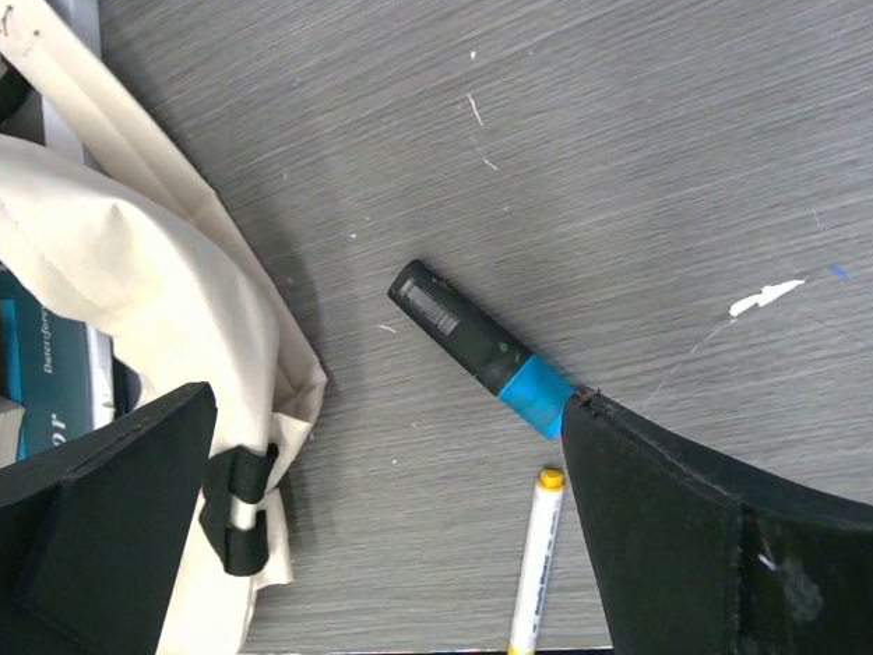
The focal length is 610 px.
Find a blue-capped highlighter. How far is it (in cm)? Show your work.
Pixel: (490, 354)
Edges: (467, 369), (501, 327)
Apparent size = √((501 − 467)² + (369 − 327)²) = 54 px
Physical size ≈ 2.5 cm
Depth = focal length × physical size / apparent size = 610 × 2.5 / 54 = 28.2 cm
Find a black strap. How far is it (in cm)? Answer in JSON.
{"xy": [235, 467], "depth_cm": 28.4}
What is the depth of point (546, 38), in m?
0.267
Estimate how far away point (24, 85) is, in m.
0.359
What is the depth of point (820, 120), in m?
0.235
